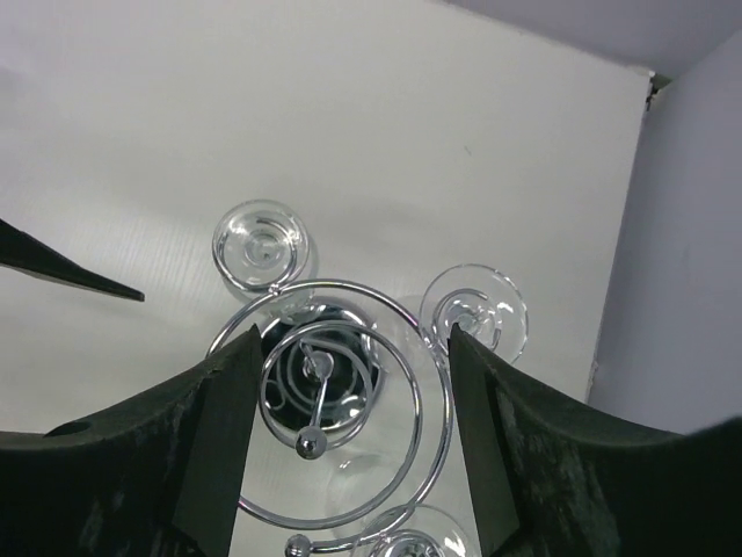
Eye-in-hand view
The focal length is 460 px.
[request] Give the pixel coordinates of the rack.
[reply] (x=311, y=442)
